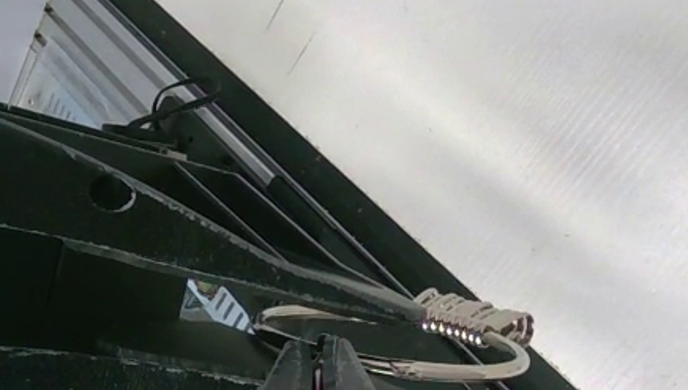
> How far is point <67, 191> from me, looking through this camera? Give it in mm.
139 millimetres
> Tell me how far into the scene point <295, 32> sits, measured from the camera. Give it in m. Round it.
0.51 metres
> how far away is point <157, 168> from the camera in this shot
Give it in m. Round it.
0.19 metres
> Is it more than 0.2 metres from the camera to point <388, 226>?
yes
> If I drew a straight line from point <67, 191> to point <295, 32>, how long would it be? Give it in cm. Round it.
39 centimetres
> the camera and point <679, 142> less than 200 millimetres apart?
no
